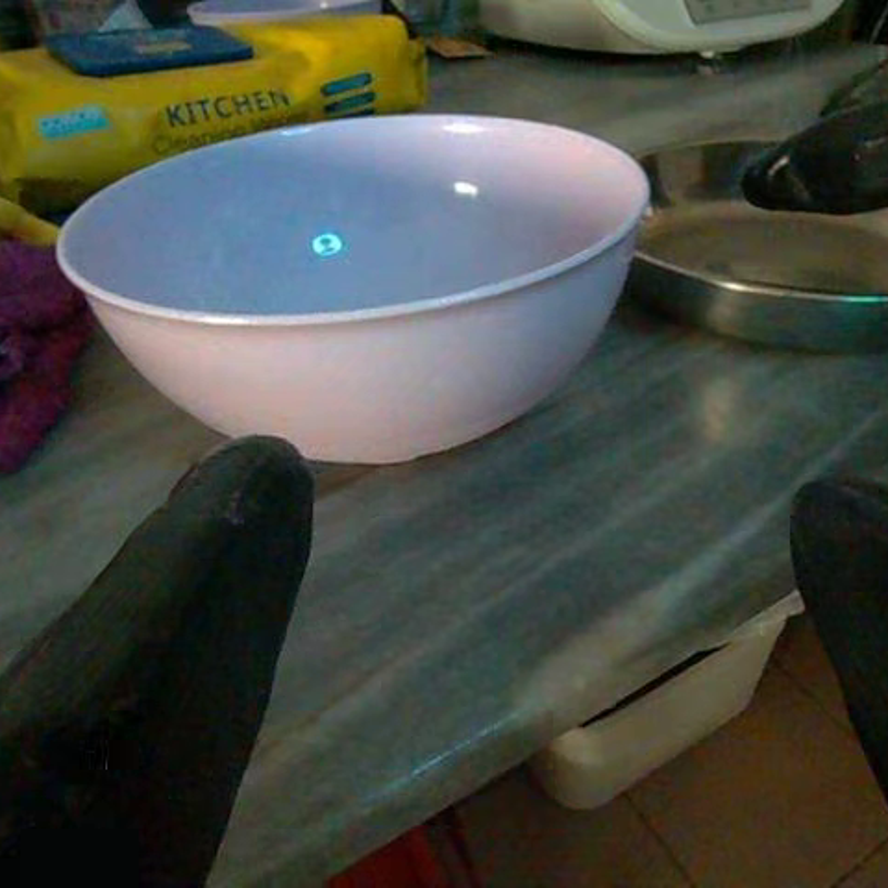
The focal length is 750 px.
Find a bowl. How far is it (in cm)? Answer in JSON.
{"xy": [367, 278], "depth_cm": 23.9}
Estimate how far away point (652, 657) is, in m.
0.158
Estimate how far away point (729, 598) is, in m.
0.167
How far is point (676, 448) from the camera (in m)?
0.204
